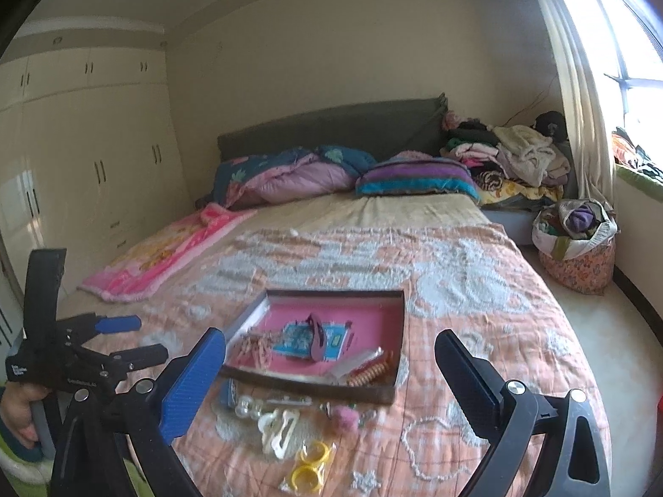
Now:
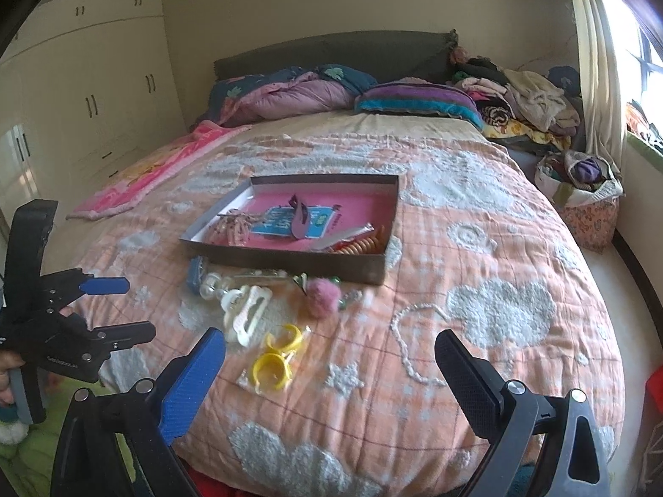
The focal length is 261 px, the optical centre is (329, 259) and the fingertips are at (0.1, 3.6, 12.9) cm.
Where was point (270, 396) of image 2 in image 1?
[307, 496]
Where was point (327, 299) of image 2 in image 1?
[348, 423]
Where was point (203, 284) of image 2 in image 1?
[238, 405]
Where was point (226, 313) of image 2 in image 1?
[263, 434]
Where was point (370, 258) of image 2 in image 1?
[382, 388]
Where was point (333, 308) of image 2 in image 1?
[354, 428]
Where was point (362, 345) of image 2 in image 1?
[378, 456]
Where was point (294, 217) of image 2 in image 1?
[312, 341]
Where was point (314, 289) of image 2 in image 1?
[337, 415]
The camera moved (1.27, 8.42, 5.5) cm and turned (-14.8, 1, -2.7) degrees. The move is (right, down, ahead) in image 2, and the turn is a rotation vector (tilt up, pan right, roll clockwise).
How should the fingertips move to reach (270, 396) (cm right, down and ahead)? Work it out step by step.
Same point in image 1: (307, 496)
Lens distortion: too large to triangulate
Depth by eye ≈ 20.9 cm
Right of the camera ≈ -5.4 cm
Down from the camera ≈ 12.4 cm
Offset = (right, down, depth) - fingertips = (-5.4, 12.4, 20.9) - (0.1, 3.6, 12.9) = (-5.5, 8.8, 8.0) cm
Is that point where the fingertips would close? no
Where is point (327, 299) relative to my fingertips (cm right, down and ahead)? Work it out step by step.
Same point in image 1: (348, 423)
Lens distortion: too large to triangulate
Depth by eye ≈ 25.5 cm
Right of the camera = (x - centre x) · depth / focal length = (327 - 329) · 25.5 / 261 = -0.2 cm
Down from the camera = (y - centre y) · depth / focal length = (299 - 259) · 25.5 / 261 = 3.9 cm
Offset = (right, down, depth) - fingertips = (-0.2, 3.9, 25.5) - (0.1, 3.6, 12.9) = (-0.3, 0.3, 12.6) cm
Is that point where the fingertips would close? no
